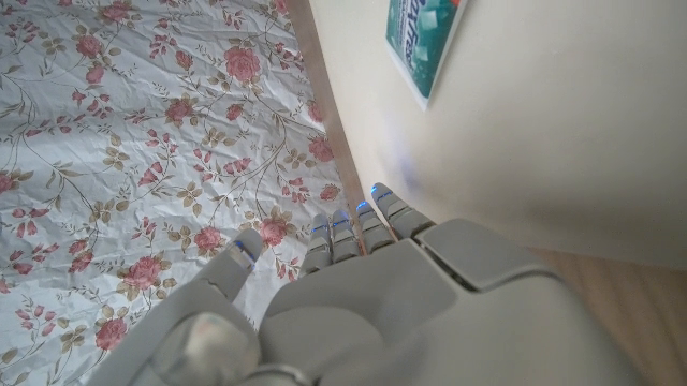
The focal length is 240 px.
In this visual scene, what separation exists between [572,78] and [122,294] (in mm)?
619

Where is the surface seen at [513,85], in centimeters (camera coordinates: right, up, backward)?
(7.3, 4.4, -10.0)

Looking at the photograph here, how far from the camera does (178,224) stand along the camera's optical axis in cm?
48.2

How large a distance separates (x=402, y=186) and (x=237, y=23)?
62.6 cm

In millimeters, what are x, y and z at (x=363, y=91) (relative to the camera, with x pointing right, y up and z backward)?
(26, 103, -251)

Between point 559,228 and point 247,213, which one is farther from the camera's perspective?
point 247,213

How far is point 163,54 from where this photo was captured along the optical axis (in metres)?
0.560

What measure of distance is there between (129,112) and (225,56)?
0.240m

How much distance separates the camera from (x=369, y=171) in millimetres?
301

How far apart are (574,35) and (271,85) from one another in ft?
1.955

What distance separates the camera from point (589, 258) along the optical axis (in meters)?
0.100

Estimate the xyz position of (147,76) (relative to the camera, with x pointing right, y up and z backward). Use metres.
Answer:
(-0.435, 0.256, -0.548)

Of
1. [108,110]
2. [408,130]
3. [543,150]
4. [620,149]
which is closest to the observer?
[620,149]

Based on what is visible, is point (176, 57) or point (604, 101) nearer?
point (604, 101)

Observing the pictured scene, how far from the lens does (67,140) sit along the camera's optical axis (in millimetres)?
491

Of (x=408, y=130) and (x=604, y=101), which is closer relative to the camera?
(x=604, y=101)

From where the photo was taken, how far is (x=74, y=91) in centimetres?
52.4

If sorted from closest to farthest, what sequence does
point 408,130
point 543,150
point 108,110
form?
point 543,150, point 408,130, point 108,110

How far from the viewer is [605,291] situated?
98 mm

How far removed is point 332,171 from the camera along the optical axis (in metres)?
0.557

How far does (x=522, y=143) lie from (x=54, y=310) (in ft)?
2.262

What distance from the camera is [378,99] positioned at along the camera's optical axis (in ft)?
0.730

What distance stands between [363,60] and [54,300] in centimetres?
62.6
